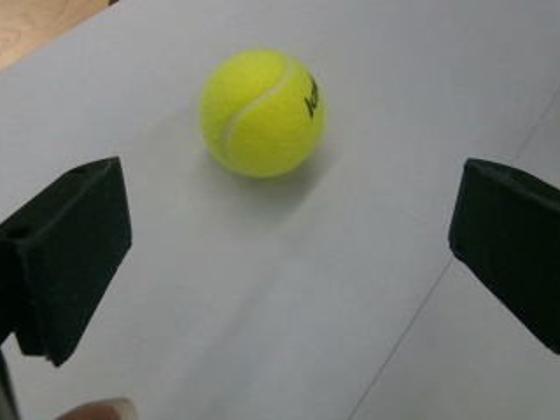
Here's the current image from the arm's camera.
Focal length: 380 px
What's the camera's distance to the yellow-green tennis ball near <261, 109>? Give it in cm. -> 17
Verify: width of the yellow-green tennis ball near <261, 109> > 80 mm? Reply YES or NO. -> NO
